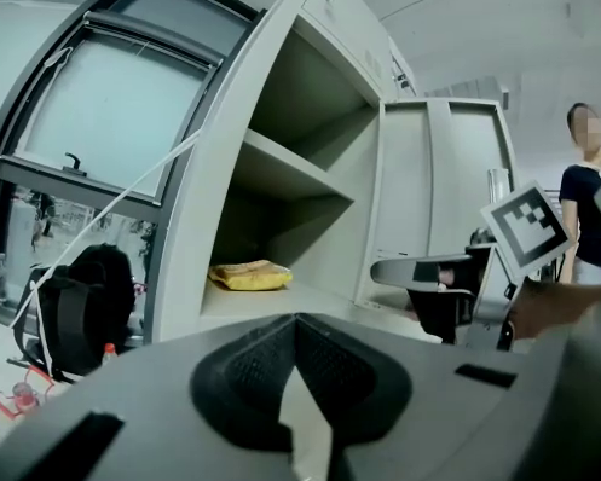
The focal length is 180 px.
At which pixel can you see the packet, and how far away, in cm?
(248,274), 25.2 cm

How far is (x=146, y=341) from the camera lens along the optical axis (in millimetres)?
624

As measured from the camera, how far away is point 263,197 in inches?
21.02

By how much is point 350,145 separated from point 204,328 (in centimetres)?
44.2

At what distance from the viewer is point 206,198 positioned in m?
0.131

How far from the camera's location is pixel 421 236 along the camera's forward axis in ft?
0.876

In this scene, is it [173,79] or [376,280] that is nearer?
[376,280]

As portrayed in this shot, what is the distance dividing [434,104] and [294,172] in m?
0.321

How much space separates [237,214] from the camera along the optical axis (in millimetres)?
558

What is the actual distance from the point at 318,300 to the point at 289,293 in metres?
0.049

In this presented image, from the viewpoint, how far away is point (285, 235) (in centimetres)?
51.2

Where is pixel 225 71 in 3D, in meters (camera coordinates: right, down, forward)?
(-0.376, -0.854, 0.664)

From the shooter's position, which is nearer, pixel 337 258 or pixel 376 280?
pixel 376 280

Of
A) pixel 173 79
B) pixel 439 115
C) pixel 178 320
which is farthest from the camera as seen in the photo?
pixel 173 79

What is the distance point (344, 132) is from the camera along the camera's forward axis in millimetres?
414

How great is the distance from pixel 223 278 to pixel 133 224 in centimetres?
73.5

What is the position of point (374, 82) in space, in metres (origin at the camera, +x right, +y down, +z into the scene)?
(0.162, -0.333, 0.296)

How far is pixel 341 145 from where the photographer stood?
0.414 m
